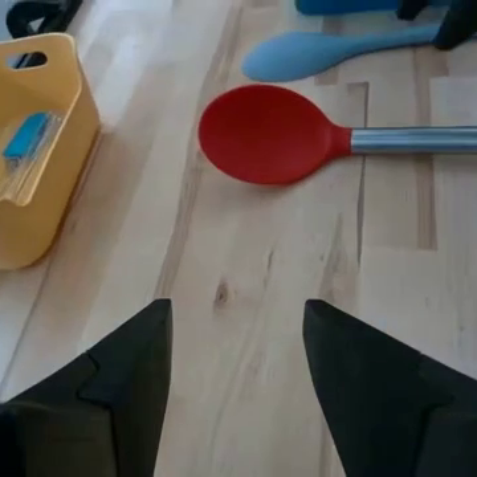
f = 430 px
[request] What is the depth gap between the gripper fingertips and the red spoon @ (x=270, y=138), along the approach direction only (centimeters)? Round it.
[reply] About 22 cm, forward only.
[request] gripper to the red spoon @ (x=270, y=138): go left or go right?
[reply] I'm going with right.
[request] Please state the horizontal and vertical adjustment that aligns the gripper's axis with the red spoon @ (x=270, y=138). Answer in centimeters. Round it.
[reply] Move the gripper 4 cm to the right and 2 cm up.
